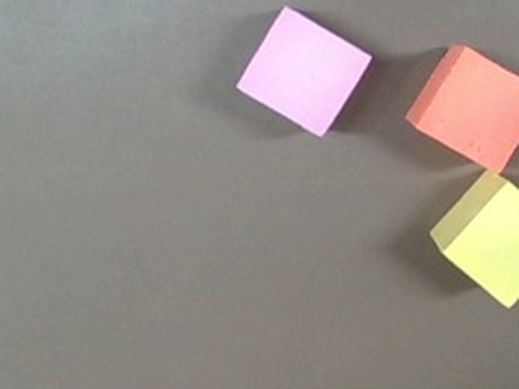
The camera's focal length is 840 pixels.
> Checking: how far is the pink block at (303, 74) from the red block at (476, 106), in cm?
11.0 centimeters
